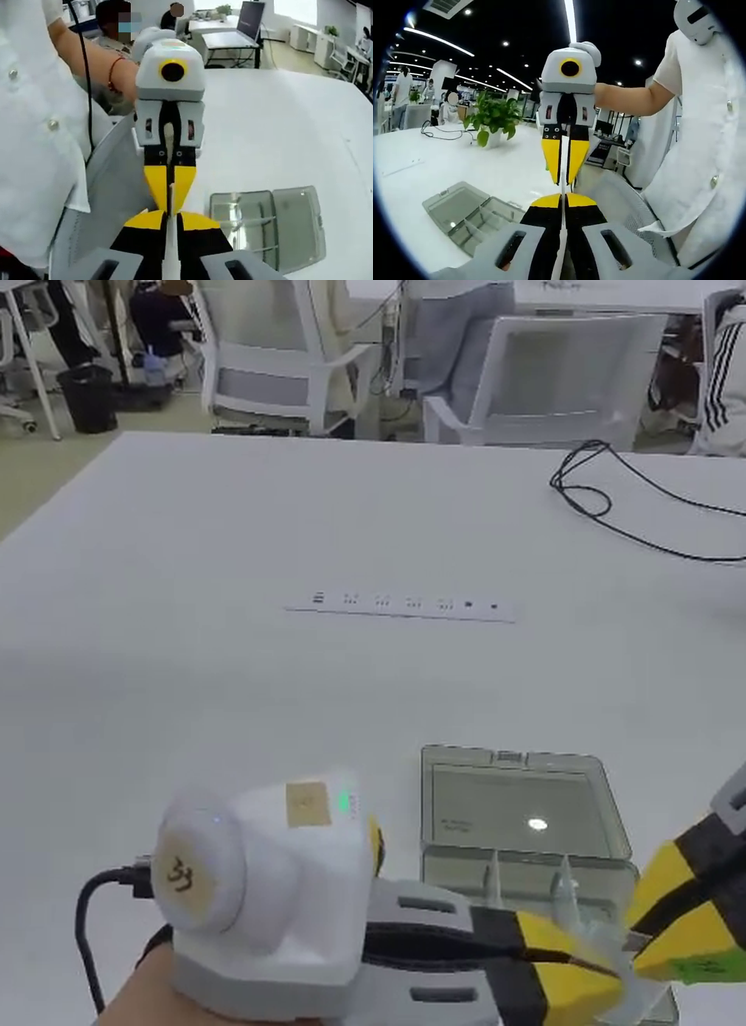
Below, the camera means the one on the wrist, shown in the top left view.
how far away is the box at column 264, row 224 from the camera in this shot
A rough figure will do. Answer: Its depth is about 254 mm.
How far does point column 156, row 98 sit from the box at column 264, row 224? A rough figure will do. Answer: roughly 287 mm
Give me the direct distance from point column 295, row 226 to point column 279, row 152. A rough figure will do. Answer: It comes to 195 mm.
Which of point column 152, row 143 or point column 295, row 226 is the shorter distance from the camera? Answer: That's point column 152, row 143.
